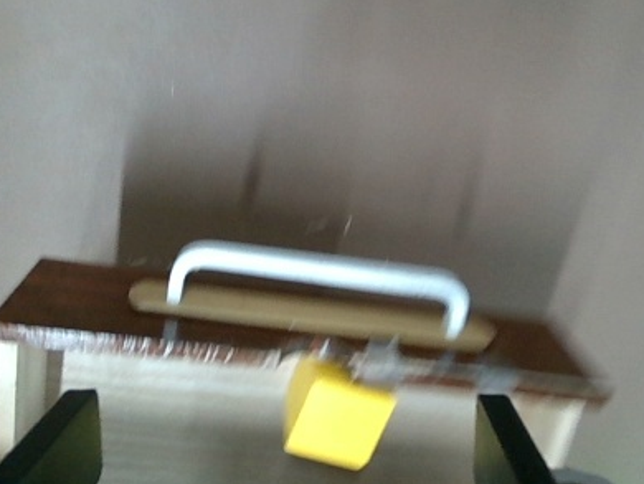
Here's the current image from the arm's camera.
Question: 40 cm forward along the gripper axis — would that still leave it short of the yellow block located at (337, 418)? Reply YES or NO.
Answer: NO

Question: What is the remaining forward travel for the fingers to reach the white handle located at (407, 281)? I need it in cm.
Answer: 21.4

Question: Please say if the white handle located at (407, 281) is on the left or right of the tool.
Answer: right

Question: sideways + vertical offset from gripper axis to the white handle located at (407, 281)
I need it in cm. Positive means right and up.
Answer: 5.5, -2.7

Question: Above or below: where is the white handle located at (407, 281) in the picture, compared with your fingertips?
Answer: above

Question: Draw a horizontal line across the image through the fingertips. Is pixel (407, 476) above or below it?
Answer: below

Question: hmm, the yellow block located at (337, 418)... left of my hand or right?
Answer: right

